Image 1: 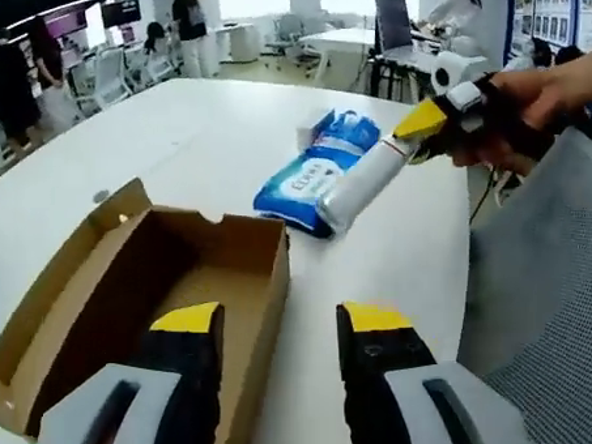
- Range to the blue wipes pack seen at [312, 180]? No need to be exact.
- about 393 mm
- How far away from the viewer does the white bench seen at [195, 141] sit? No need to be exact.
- about 566 mm
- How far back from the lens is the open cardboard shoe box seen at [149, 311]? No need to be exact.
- about 276 mm
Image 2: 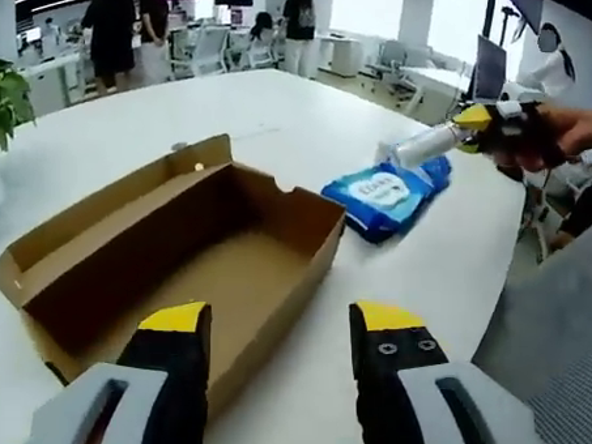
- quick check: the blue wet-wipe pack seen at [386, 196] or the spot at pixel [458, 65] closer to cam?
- the blue wet-wipe pack seen at [386, 196]
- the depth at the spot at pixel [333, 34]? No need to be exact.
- about 4414 mm
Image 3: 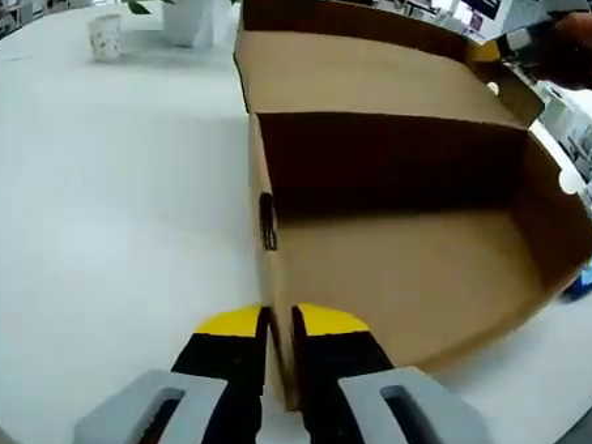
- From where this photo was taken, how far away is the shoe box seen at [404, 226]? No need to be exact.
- about 208 mm
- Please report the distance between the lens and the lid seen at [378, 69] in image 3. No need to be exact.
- about 219 mm
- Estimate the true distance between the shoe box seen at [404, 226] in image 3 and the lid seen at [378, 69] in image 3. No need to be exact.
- about 143 mm
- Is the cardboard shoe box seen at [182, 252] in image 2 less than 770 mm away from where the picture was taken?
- yep
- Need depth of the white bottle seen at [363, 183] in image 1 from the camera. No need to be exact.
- about 207 mm
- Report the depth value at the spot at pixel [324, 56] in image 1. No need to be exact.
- about 2110 mm
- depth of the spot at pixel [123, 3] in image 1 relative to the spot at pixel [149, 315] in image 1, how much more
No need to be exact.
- about 1987 mm
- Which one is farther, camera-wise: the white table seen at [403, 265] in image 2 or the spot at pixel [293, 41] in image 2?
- the spot at pixel [293, 41] in image 2
